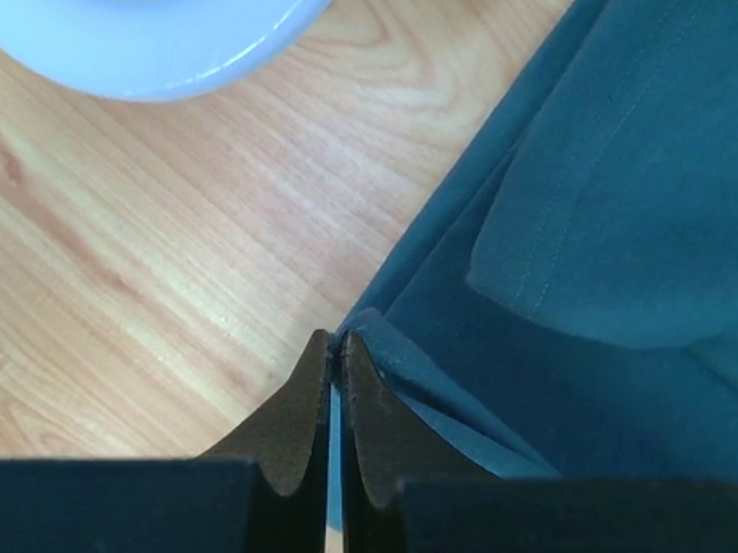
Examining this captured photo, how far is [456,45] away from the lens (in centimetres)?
17.7

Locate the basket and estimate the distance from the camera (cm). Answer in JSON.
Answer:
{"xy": [187, 35], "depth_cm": 8.4}

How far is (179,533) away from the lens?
0.031 meters

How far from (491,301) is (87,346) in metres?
0.154

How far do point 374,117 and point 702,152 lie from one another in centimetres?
9.0

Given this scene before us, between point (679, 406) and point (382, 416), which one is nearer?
point (382, 416)

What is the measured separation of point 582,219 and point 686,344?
50mm

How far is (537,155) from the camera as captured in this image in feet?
0.579

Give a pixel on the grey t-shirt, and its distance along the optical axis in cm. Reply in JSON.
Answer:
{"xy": [650, 154], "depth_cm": 17.0}

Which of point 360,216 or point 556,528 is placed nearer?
point 556,528

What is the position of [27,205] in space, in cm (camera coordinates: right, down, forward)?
(-12.5, -2.6, 22.2)

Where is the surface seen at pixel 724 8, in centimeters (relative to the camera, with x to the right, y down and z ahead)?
(8.9, -6.7, 15.7)

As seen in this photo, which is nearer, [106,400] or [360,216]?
[360,216]

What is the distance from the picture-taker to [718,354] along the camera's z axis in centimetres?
18.6

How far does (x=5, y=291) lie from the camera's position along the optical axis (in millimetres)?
236

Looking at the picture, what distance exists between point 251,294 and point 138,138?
65 mm

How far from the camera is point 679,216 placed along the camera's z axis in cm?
17.3

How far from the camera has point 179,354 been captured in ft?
0.748

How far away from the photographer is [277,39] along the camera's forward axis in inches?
3.22
